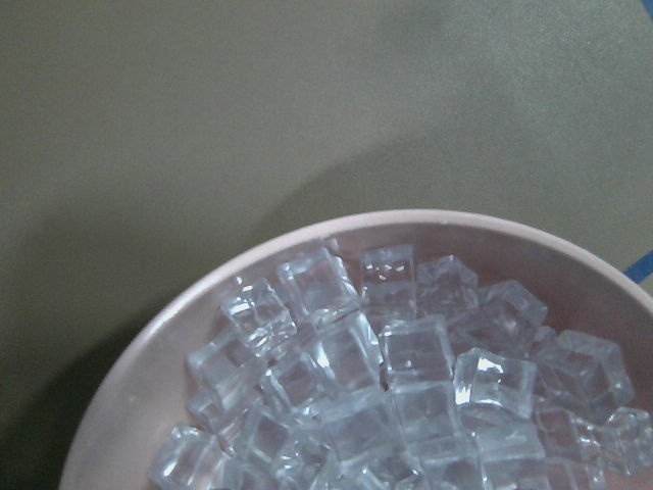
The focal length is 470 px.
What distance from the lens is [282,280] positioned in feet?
0.552

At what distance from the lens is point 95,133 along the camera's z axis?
8.25 inches

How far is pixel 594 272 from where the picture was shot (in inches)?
5.15

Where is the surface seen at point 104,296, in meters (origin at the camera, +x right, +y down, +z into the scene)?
(-0.103, 0.024, 0.217)

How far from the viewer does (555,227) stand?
0.744 ft

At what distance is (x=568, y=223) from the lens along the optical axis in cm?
22.7

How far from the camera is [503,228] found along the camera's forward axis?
0.126m

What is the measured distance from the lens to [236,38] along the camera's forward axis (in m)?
0.209

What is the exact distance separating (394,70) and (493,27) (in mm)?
50

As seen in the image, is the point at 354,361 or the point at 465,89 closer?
the point at 354,361

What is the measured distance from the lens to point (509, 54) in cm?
21.7

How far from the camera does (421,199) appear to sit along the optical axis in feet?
0.726

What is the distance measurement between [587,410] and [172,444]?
0.511 feet

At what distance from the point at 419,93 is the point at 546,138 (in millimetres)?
64

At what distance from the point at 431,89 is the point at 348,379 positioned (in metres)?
0.134

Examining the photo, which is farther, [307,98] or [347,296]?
[307,98]

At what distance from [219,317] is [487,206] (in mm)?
134

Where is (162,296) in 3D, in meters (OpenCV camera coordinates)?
(-0.076, 0.025, 0.219)

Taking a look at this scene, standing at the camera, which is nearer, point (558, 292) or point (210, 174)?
point (558, 292)

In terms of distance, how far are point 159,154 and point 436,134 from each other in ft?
0.415

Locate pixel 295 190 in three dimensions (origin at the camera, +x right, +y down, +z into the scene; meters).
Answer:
(-0.015, -0.025, 0.217)
